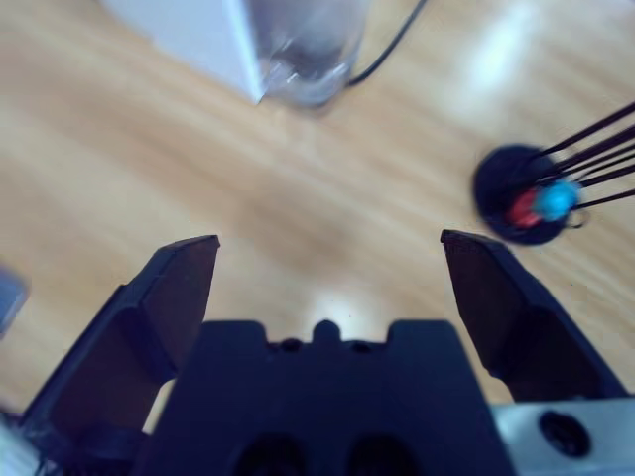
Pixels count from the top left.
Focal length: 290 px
The point at (241, 45) lies at roughly 22 cm from the camera.
The camera is separated from the point at (582, 367) by 6 cm.
distance from the point at (582, 367) to the point at (325, 382) is roughly 6 cm
The distance between the lens and the point at (530, 433) is 4 cm.
In the depth comparison of the point at (325, 382) and the point at (501, 63), the closer one is the point at (325, 382).
